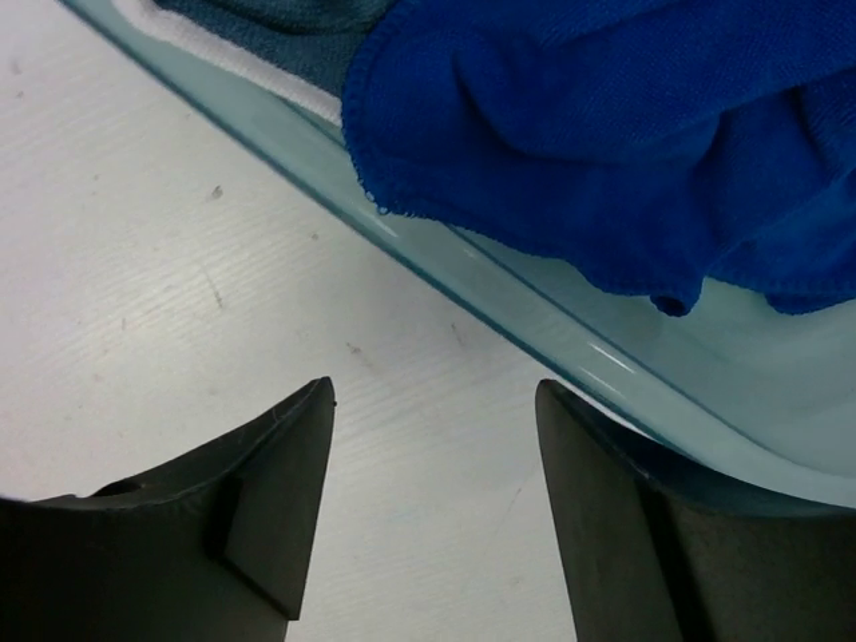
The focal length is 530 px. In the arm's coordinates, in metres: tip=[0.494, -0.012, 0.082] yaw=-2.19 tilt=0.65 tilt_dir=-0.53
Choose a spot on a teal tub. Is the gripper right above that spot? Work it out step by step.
Teal tub: pixel (535, 328)
Going straight down, the gripper lands at: (446, 337)
Error right in the picture ≈ 0.036 m
Error up in the picture ≈ 0.005 m
Picture right, in the arm's axes = (cos(yaw), sin(yaw)) = (cos(-2.19), sin(-2.19)) = (-0.580, -0.814)
Picture up, in the arm's axes = (-sin(yaw), cos(yaw)) = (0.814, -0.580)
Move = error right * picture right + error up * picture up = 0.036 * (-0.580, -0.814) + 0.005 * (0.814, -0.580) = (-0.017, -0.032) m
New position = tip + move = (0.494, -0.012) + (-0.017, -0.032) = (0.477, -0.044) m
Length of the move = sqrt((-0.017)^2 + (-0.032)^2) = 0.036 m
Lined up (within 0.02 m)? 0.036 >= 0.02, so no
